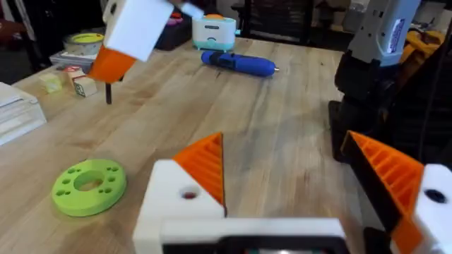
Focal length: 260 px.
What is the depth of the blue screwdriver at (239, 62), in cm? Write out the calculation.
Real span: about 20.9 cm
Edges: (202, 54), (277, 70)
Span in the image = sqrt((277 - 202)^2 + (70 - 54)^2) = 77 px
Depth = focal length * real span / span in the image = 260 * 20.9 / 77 = 70.6 cm
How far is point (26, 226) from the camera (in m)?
0.306
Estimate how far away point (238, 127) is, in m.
0.491
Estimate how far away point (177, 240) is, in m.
0.103
